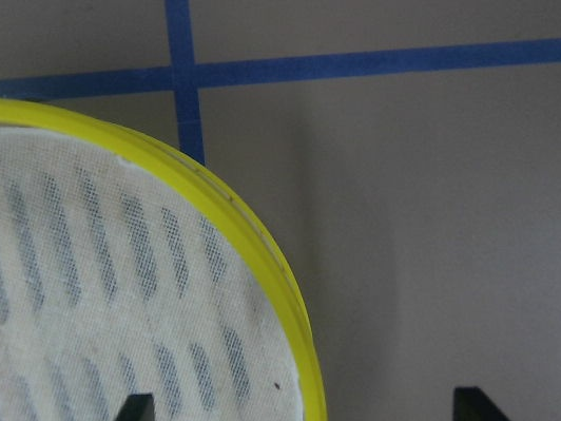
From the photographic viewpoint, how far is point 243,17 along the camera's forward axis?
0.20 m

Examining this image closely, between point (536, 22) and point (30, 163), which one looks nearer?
point (30, 163)

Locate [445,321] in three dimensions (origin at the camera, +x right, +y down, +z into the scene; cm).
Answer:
(7.2, 4.8, 21.3)

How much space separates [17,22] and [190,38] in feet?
0.23

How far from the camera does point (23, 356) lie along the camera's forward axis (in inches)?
7.10

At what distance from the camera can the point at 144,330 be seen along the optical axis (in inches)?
7.13

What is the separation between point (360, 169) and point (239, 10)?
81 mm

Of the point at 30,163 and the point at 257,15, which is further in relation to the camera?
the point at 257,15

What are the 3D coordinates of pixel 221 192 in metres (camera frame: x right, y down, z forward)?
(-0.020, -0.006, 0.166)

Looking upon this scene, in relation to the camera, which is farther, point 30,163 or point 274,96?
point 274,96

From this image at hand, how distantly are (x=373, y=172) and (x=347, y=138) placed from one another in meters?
0.02

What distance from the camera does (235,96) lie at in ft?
0.65

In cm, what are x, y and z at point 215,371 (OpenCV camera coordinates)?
(-2.5, 6.1, 18.3)

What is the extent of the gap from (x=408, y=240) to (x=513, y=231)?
0.04 m

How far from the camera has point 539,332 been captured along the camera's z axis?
0.22 m

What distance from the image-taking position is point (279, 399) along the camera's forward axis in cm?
18.5

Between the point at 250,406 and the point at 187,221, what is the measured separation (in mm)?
76

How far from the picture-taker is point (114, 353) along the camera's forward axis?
0.597 feet

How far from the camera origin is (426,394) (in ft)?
0.71

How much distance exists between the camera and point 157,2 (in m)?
0.19

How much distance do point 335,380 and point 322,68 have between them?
13.3 centimetres
